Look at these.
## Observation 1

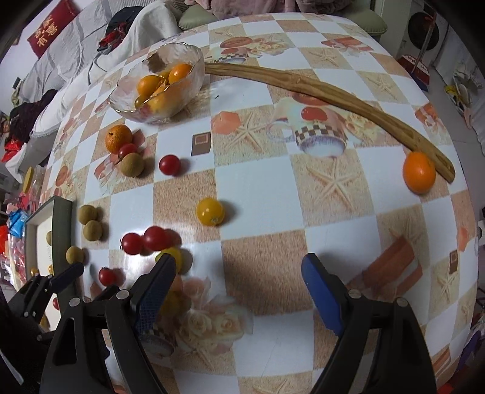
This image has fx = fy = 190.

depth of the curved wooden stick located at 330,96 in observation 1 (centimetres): 15
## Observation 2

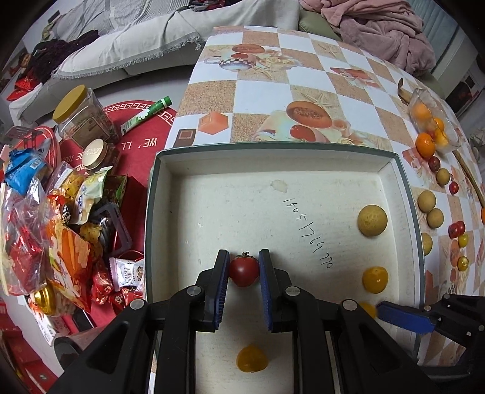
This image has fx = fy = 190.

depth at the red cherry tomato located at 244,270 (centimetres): 11
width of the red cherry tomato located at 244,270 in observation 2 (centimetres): 2
